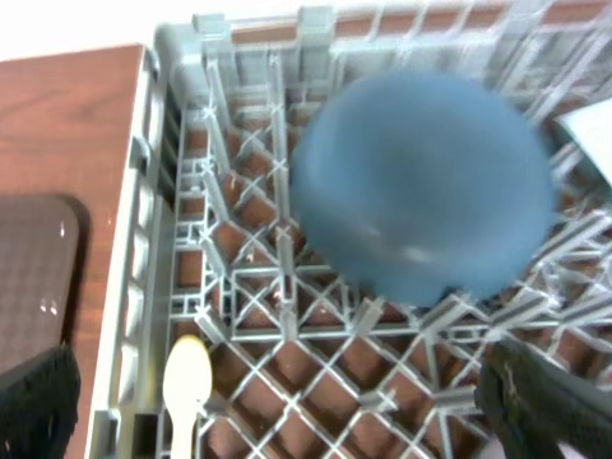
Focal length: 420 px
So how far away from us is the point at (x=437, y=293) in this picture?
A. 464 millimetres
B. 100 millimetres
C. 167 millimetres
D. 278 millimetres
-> D.
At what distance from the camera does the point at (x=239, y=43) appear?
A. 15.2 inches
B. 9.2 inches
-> A.
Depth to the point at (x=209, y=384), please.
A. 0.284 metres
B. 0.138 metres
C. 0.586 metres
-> A.
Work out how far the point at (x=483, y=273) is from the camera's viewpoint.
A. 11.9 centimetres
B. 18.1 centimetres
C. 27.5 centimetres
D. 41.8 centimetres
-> C.
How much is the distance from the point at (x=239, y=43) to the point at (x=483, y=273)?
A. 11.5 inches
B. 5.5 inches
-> A.
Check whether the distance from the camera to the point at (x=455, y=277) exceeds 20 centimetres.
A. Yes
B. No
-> A.
